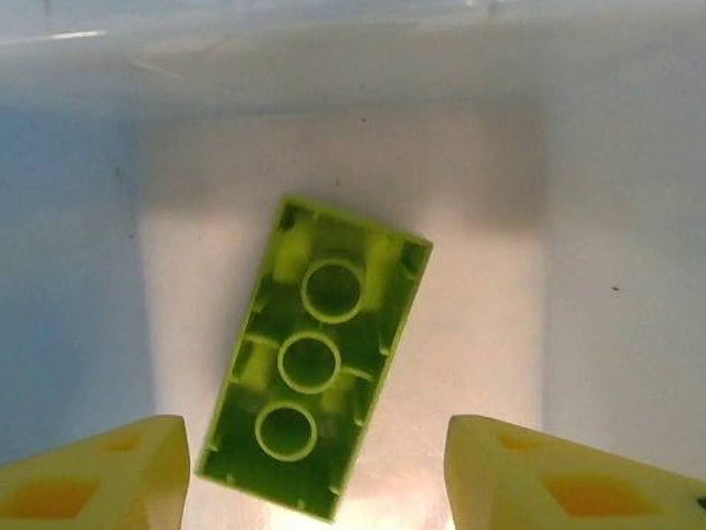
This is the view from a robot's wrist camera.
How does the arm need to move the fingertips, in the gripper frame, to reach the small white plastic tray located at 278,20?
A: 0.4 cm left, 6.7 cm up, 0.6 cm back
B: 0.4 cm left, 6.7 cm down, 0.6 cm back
A
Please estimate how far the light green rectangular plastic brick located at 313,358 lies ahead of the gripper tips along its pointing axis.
2.7 cm.
